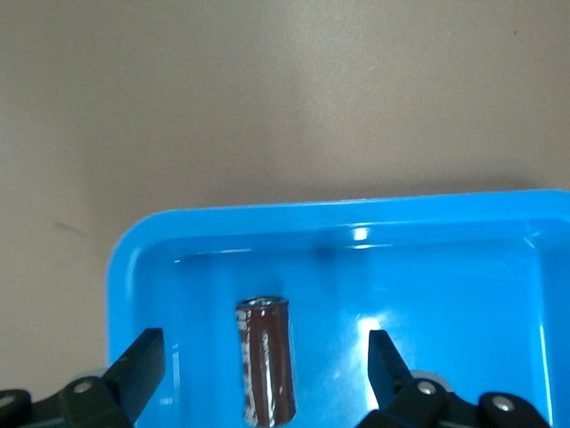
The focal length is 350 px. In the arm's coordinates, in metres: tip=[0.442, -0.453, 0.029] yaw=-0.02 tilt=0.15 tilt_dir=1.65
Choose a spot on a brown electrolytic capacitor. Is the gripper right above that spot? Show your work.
Brown electrolytic capacitor: at (264, 359)
Going straight down, the gripper lands at: (268, 340)
Offset right in the image ~ -0.002 m
Offset up in the image ~ -0.010 m
Image right, in the arm's axes = (cos(yaw), sin(yaw)) = (cos(-0.02), sin(-0.02)) = (1.000, -0.020)
Image up, in the arm's axes = (-sin(yaw), cos(yaw)) = (0.020, 1.000)
Move = offset right * image right + offset up * image up = -0.002 * (1.000, -0.020) + (-0.010) * (0.020, 1.000) = (-0.002, -0.010) m
Target = tip + move = (0.442, -0.453) + (-0.002, -0.010) = (0.440, -0.463) m
Length of the move = sqrt((-0.002)**2 + (-0.010)**2) = 0.010 m
Lined up (within 0.02 m)? 0.010 < 0.02, so yes
